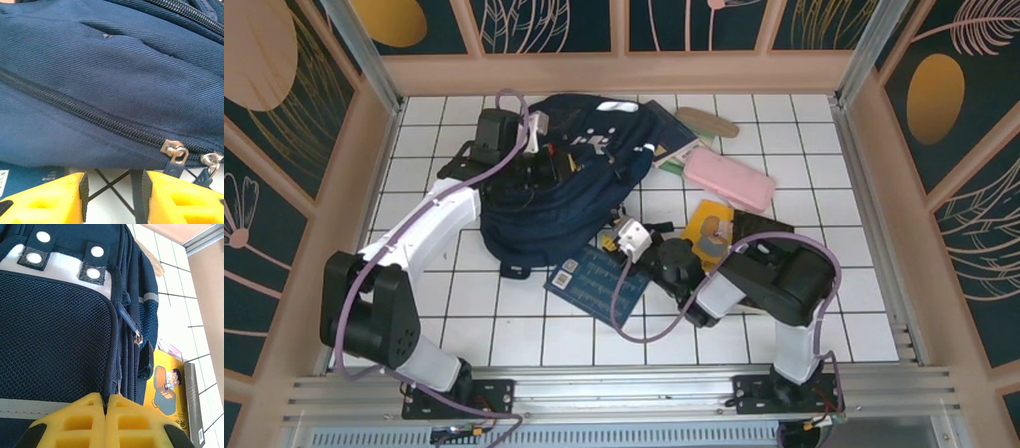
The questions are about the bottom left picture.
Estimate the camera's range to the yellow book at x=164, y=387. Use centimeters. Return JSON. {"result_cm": 40.2}
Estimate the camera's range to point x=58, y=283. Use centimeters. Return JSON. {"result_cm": 14.4}
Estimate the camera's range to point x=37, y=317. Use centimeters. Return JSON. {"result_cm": 12.9}
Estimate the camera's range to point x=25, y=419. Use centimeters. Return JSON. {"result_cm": 10.4}
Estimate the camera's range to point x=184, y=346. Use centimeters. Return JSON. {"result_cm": 54.5}
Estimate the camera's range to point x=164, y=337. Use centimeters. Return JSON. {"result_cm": 41.1}
